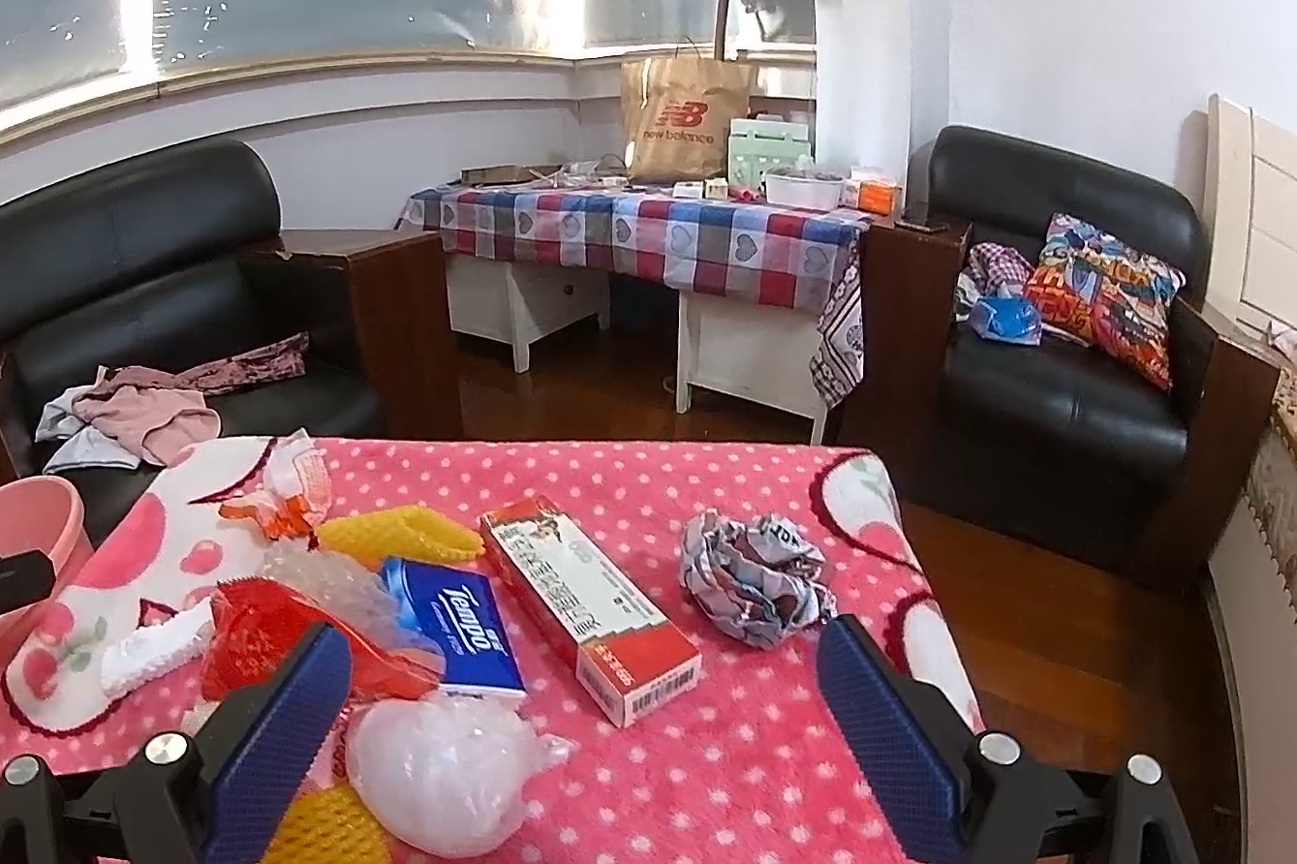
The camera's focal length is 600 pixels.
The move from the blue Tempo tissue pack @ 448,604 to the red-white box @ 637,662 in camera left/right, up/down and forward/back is 8.1 centimetres right, 2.0 centimetres down and 1.6 centimetres back.
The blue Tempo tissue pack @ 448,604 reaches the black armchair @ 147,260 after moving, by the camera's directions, 83.0 centimetres left, 46.3 centimetres up and 67.7 centimetres forward.
